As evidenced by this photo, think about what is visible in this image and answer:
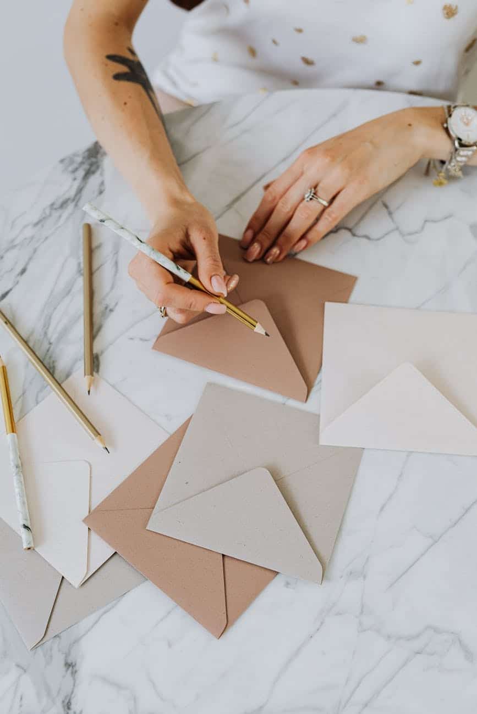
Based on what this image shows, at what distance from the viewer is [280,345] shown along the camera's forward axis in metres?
0.64

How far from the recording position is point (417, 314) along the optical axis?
0.67m

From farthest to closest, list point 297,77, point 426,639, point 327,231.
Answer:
point 297,77 > point 327,231 > point 426,639

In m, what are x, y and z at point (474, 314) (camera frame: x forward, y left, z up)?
(0.67, -0.27, 0.05)

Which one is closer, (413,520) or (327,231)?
(413,520)

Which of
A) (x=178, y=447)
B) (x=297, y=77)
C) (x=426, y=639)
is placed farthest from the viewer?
(x=297, y=77)

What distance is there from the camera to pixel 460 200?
0.74 m

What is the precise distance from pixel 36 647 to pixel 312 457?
30 centimetres

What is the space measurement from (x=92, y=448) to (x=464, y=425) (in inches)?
14.8

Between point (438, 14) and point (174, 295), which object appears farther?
point (438, 14)

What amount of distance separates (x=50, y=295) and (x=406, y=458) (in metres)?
0.45

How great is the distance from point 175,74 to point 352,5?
33cm

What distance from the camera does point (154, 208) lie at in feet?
2.33

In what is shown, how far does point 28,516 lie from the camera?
0.57 metres

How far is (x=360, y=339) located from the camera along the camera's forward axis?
65 centimetres

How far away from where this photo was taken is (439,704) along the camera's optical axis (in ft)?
1.59

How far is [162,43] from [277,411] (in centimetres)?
136

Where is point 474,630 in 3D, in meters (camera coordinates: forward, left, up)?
(0.51, -0.20, -0.24)

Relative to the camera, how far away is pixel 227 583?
53 cm

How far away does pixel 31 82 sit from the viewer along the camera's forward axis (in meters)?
1.55

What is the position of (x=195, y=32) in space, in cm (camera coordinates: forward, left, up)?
(94, 7, 52)

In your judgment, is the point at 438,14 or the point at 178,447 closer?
the point at 178,447

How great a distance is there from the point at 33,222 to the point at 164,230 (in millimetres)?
218
